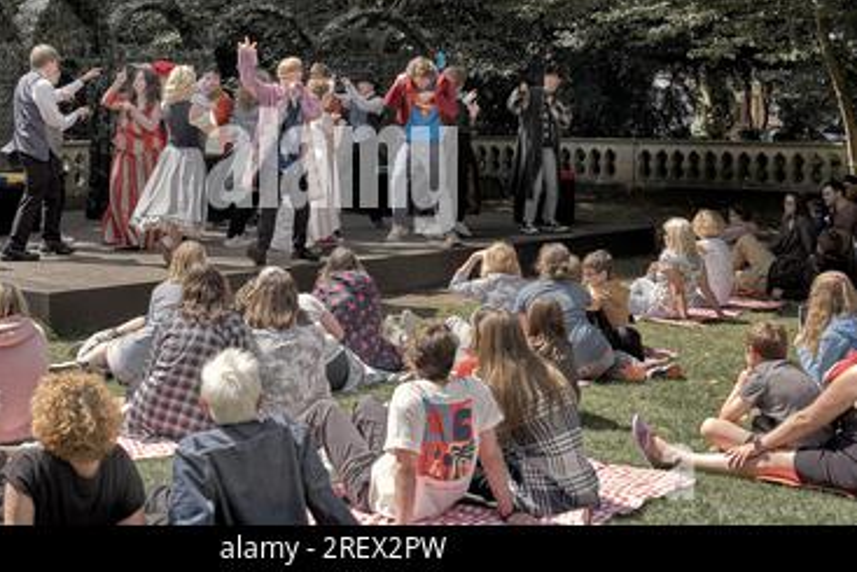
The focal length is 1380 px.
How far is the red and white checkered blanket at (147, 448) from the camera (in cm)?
649.6
